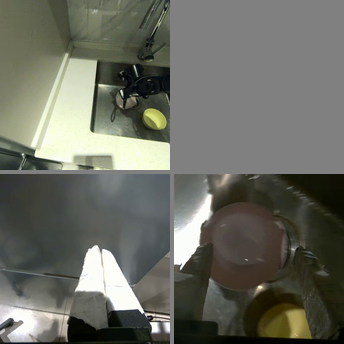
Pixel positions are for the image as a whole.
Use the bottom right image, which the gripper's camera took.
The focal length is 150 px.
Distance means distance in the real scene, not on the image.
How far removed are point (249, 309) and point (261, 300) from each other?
0.095 ft

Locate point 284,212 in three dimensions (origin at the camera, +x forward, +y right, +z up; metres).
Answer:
(0.270, 0.044, 0.080)

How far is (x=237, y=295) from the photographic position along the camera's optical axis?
0.911 ft

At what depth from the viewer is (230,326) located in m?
0.28

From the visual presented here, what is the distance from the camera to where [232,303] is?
0.900ft

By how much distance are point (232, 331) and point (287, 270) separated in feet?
0.51

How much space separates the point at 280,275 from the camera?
291 mm

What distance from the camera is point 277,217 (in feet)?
0.89

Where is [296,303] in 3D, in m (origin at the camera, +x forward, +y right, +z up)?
(0.306, 0.071, -0.088)

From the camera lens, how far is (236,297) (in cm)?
27.7

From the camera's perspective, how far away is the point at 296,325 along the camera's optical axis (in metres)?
0.30

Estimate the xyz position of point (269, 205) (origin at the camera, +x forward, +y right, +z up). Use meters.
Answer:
(0.263, 0.017, 0.092)

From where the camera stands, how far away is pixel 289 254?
286mm

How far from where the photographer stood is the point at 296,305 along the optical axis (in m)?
0.30
